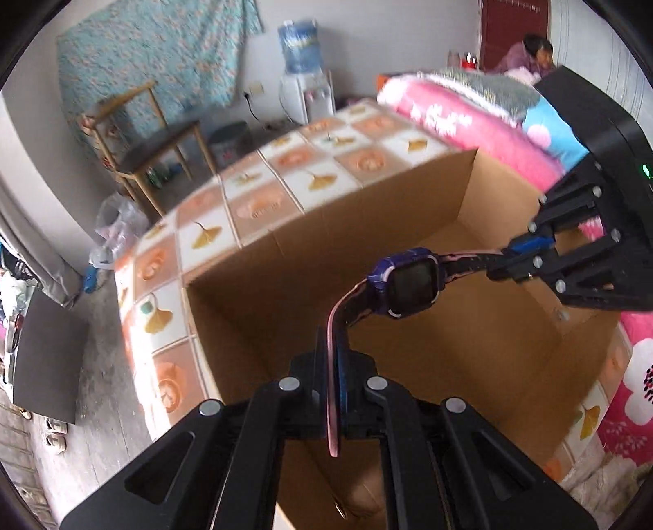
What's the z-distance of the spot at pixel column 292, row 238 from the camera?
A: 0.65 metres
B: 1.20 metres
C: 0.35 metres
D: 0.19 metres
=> D
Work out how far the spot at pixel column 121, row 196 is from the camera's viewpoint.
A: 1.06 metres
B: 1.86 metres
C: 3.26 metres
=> A
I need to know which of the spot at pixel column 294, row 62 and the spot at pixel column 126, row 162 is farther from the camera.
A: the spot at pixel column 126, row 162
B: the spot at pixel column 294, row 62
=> B
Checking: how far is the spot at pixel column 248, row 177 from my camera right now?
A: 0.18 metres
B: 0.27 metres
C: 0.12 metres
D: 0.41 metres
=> D
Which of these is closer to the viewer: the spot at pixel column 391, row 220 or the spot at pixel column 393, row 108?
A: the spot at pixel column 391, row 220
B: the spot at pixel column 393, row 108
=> A
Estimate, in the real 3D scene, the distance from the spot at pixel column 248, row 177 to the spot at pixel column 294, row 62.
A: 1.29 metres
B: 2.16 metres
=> A
